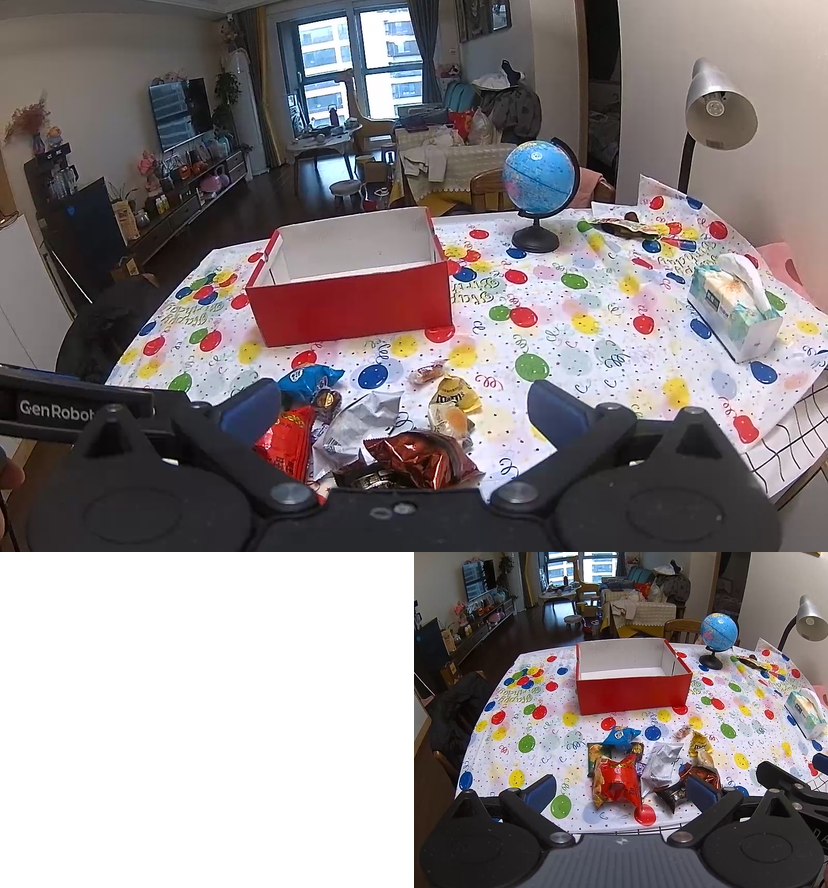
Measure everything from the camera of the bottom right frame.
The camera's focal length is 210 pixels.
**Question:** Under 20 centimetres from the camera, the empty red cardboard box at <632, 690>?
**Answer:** Nope.

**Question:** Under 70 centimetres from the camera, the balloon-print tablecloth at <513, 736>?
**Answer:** Yep.

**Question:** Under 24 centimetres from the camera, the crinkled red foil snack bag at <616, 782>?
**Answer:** Nope.

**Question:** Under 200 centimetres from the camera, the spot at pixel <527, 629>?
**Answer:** Nope.

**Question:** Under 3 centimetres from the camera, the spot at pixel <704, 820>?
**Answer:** Nope.

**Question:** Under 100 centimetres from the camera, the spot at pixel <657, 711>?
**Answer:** Yep.

